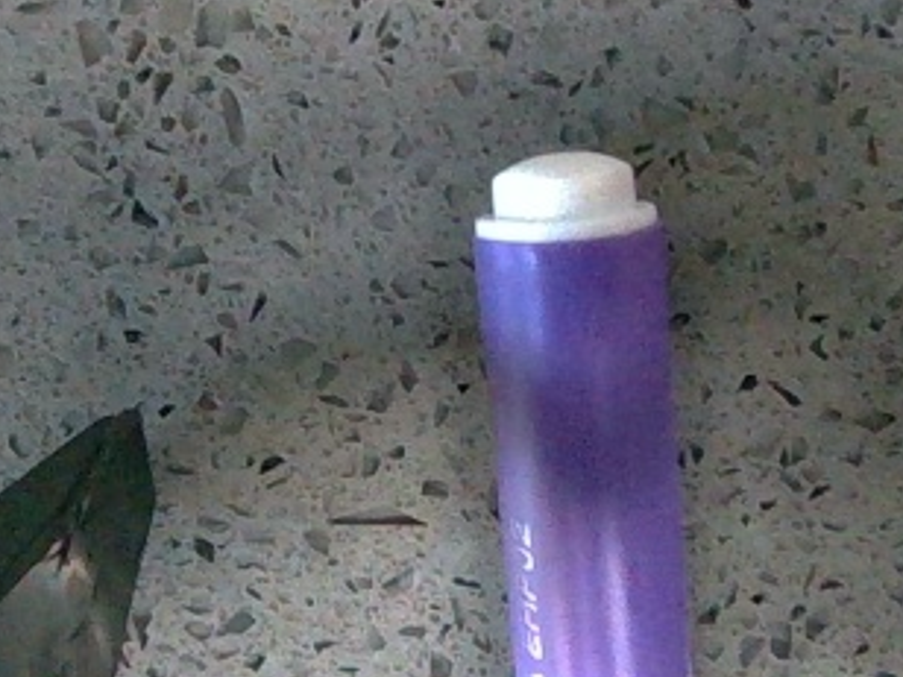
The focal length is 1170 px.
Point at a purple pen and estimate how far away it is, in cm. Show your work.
Pixel: (573, 253)
Edges: (504, 537), (682, 525)
Apparent size = √((682 - 504)² + (537 - 525)²) = 178 px
Actual size ≈ 1.5 cm
Distance from the camera = focal length · actual size / apparent size = 1170 · 1.5 / 178 = 9.9 cm
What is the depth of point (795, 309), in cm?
10.6
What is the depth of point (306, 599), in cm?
10.7
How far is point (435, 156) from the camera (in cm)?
10.4
